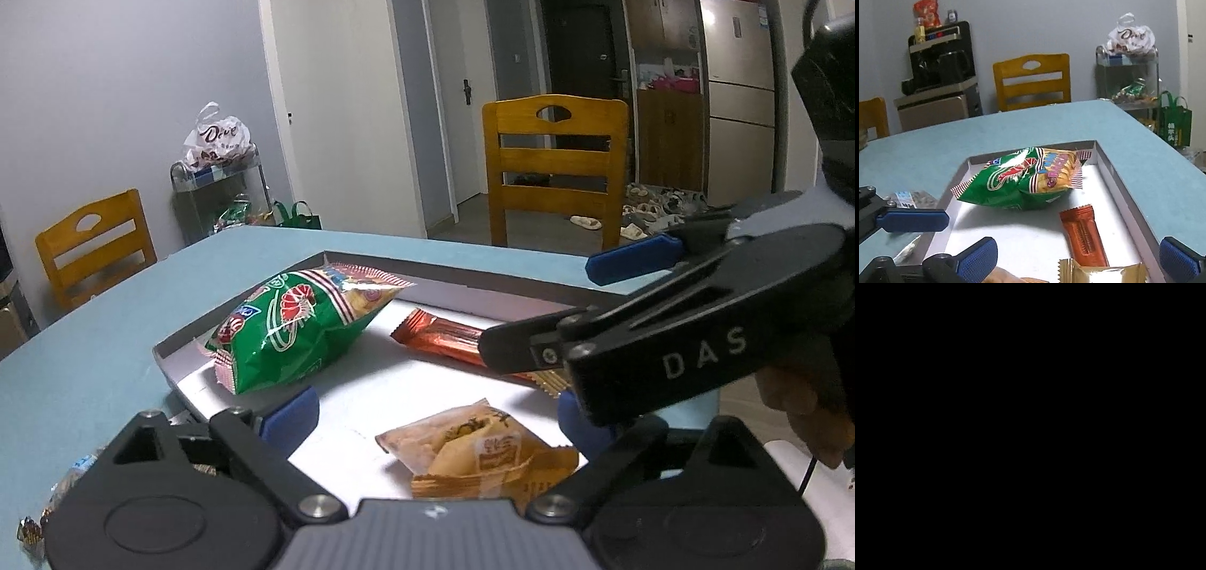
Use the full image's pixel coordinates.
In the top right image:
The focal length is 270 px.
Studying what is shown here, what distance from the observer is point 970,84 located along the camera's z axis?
1.46 m

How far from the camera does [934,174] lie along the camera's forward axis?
46.2cm

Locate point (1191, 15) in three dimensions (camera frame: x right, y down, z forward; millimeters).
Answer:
(1057, -930, 1522)

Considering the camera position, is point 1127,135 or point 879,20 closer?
point 1127,135

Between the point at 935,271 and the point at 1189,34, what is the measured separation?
202.6 cm

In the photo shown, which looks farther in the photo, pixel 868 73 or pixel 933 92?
pixel 868 73

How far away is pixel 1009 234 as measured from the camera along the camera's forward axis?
26.0 cm

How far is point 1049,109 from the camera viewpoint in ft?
2.53

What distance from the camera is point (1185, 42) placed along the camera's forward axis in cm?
150.8

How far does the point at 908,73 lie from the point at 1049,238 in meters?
1.72

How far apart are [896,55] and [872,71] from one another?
0.19 m

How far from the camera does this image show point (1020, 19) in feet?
5.01

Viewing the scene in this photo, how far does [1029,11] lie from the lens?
1511 millimetres

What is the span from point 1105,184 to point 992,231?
0.484 feet

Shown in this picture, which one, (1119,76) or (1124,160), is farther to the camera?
(1119,76)

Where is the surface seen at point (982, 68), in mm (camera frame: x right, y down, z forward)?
(-317, -451, 1630)

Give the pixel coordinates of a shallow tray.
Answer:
[1121, 190]

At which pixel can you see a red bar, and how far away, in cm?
(1084,238), 21.5 cm

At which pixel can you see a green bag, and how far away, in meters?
(1022,183), 0.267 meters

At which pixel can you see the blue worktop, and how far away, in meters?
[1165,158], 0.368 meters

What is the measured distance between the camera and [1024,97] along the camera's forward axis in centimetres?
161.1
